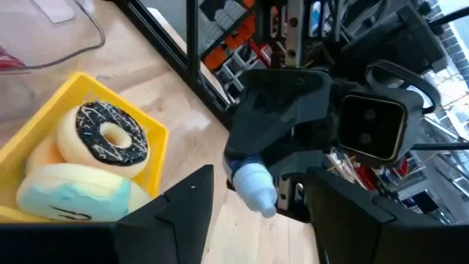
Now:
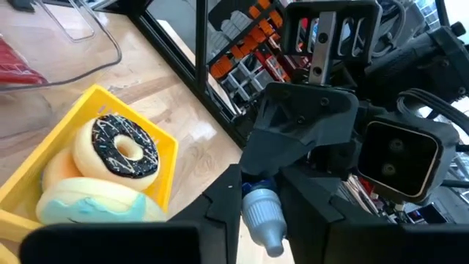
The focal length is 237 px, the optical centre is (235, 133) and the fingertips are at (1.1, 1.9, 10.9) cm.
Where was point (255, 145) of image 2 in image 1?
[240, 128]
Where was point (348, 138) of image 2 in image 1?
[325, 114]
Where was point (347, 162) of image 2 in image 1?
[328, 135]
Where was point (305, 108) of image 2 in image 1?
[284, 90]
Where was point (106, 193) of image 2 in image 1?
[89, 179]
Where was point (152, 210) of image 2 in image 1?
[138, 196]
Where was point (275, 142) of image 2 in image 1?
[258, 123]
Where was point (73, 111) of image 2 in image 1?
[55, 98]
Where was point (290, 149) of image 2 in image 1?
[272, 128]
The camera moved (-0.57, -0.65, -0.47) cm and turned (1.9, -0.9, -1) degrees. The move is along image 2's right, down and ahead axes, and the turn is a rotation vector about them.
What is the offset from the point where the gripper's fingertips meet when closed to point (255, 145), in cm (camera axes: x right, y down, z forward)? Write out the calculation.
In image 1: (240, 128)
Lens distortion: small
With the camera's turn undone = (240, 128) rotated by (-1.9, 0.9, 1) degrees = (244, 136)
Disparity in x = 244 − 255 = -11 px
Pixels from centre = 244 − 235 = 9 px
Depth = (focal length × move right − pixels from centre × move ahead) ÷ disparity = (237 × (-0.57) − 9 × (-0.47)) ÷ (-11) = (-135.09 − (-4.23)) ÷ (-11) = -130.86 ÷ (-11) = 11.9 cm
Right of the camera = (x − centre x) × depth ÷ focal length = (255 − 235) × 11.9 ÷ 237 = 1.0 cm
Down from the camera = (y − centre y) × depth ÷ focal length = (145 − 133) × 11.9 ÷ 237 = 0.6 cm
Offset = (right, down, depth) − fingertips = (1.0, 0.6, 11.9) − (1.1, 1.9, 10.9) = (-0.1, -1.3, 1.0) cm
If I closed now, would that point be between the fingertips? maybe
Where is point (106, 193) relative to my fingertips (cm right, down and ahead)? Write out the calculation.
In image 1: (89, 179)
Lens distortion: small
With the camera's turn undone = (89, 179) rotated by (-1.9, 0.9, 1) degrees = (92, 184)
Disparity in x = 92 − 106 = -14 px
Pixels from centre = 92 − 235 = -143 px
Depth = (focal length × move right − pixels from centre × move ahead) ÷ disparity = (237 × (-0.57) − (-143) × (-0.47)) ÷ (-14) = (-135.09 − 67.21) ÷ (-14) = -202.3 ÷ (-14) = 14.5 cm
Right of the camera = (x − centre x) × depth ÷ focal length = (106 − 235) × 14.5 ÷ 237 = -7.9 cm
Down from the camera = (y − centre y) × depth ÷ focal length = (193 − 133) × 14.5 ÷ 237 = 3.7 cm
Offset = (right, down, depth) − fingertips = (-7.9, 3.7, 14.5) − (1.1, 1.9, 10.9) = (-9.0, 1.8, 3.6) cm
If I closed now, would that point be between the fingertips? no
